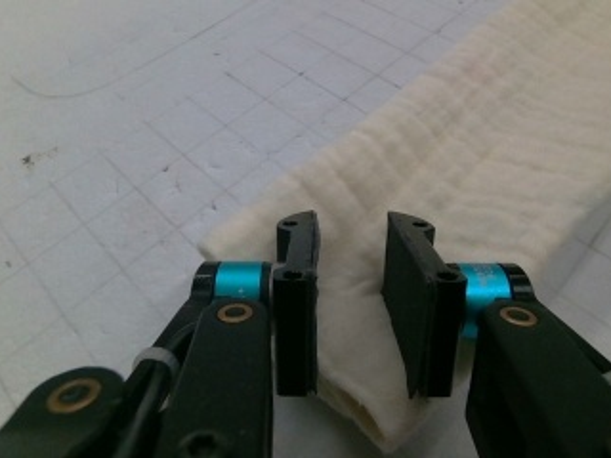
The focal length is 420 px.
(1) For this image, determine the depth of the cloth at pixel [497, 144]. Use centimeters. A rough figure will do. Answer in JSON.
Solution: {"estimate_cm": 14}
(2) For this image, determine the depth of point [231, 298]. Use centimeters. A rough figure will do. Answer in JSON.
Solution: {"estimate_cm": 7}
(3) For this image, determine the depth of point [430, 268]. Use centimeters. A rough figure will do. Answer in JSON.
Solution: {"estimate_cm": 8}
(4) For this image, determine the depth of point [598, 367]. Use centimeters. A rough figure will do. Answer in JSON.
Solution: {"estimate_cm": 6}
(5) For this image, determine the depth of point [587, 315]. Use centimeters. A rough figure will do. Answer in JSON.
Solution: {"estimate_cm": 11}
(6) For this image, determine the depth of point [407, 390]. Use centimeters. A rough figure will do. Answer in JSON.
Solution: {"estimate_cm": 8}
